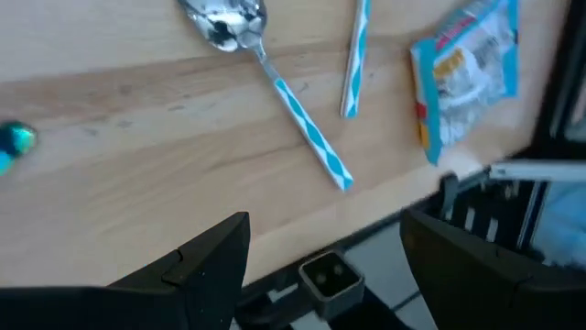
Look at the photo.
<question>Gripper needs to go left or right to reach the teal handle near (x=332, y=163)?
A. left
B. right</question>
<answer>B.</answer>
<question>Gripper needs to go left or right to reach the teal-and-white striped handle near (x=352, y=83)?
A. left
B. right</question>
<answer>B.</answer>
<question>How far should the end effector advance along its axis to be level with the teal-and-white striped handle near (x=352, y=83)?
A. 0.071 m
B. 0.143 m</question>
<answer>B.</answer>
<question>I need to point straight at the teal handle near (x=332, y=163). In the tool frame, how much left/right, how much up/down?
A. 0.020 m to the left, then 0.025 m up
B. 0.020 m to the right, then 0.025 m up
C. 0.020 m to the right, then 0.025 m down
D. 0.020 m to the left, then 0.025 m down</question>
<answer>C.</answer>
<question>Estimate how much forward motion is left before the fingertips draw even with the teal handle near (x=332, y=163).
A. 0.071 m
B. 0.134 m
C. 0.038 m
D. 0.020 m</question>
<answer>B.</answer>
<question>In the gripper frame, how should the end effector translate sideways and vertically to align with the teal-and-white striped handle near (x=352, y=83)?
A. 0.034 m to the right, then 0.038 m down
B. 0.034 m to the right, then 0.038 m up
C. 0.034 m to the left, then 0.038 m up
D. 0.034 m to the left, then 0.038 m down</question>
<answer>B.</answer>
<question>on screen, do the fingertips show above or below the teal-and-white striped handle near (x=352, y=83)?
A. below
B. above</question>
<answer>A.</answer>
